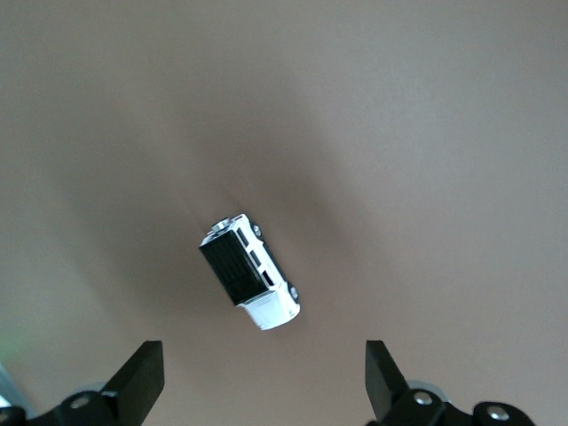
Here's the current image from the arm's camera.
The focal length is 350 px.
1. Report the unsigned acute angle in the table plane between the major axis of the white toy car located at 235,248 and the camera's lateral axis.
Approx. 59 deg
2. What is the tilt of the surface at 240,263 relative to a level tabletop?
Approx. 1 deg
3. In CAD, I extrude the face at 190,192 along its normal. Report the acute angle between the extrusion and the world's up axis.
Approx. 0 deg
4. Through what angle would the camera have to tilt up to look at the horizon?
Approx. 73 deg
